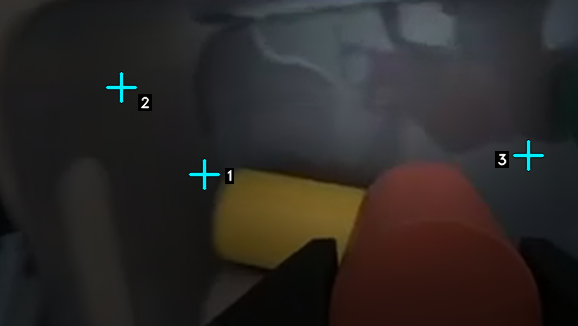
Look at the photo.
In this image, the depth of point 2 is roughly 24.0 centimetres.
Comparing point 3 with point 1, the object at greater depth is point 1.
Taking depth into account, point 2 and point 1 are 4.3 centimetres apart.
